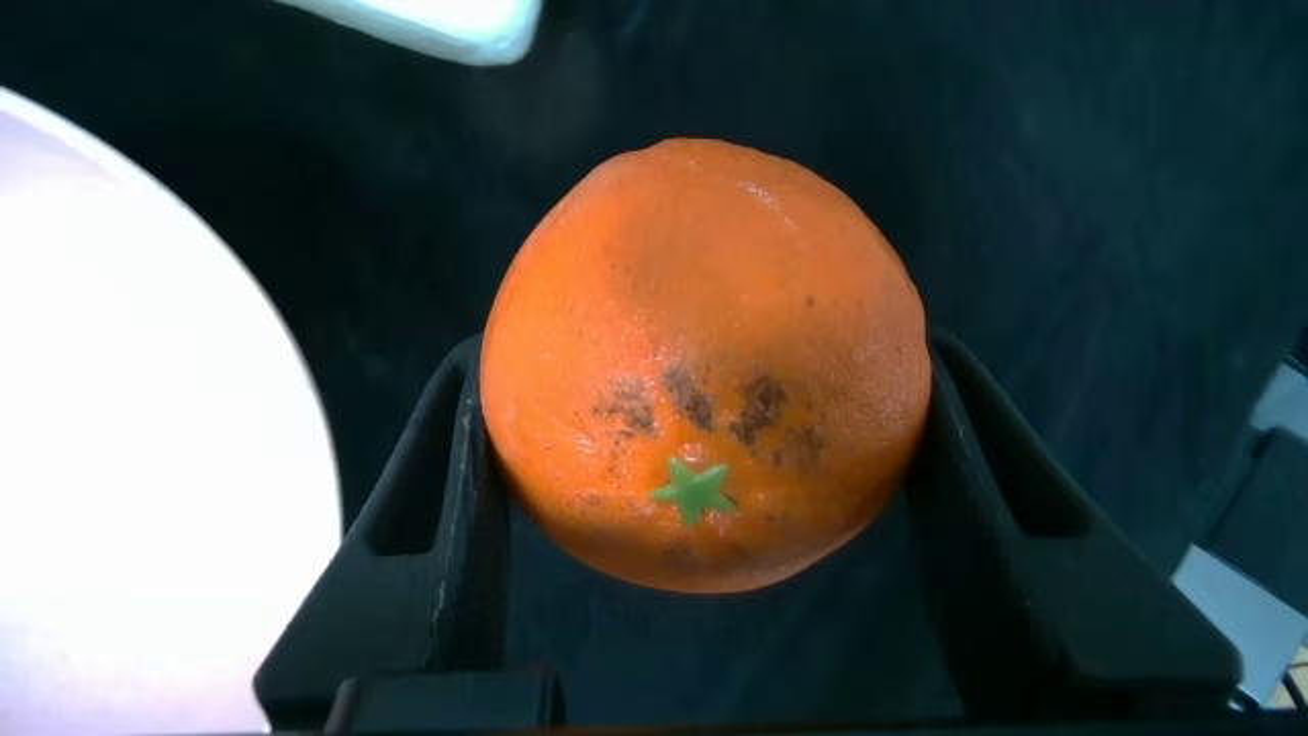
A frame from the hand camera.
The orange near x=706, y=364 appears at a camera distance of 77 millimeters.
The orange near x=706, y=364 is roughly 62 millimeters across.
